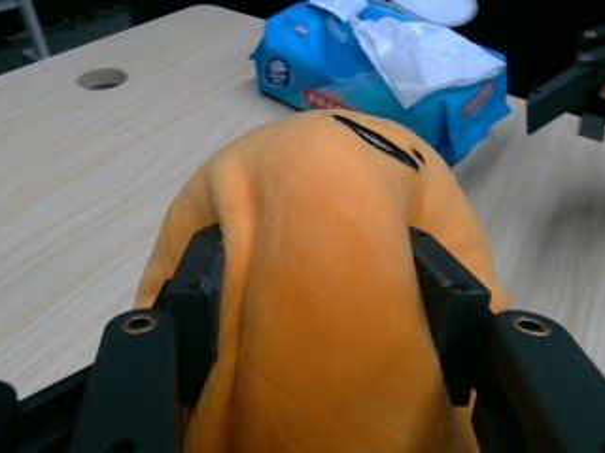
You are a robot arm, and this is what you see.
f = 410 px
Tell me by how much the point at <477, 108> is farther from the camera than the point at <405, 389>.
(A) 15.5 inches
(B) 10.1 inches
B
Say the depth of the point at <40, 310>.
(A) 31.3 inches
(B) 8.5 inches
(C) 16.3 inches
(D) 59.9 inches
B
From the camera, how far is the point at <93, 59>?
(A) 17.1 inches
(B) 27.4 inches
A
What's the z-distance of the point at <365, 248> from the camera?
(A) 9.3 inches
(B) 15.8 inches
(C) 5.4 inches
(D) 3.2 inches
D
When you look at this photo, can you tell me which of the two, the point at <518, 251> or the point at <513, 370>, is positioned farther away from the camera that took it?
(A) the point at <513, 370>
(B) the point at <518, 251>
B
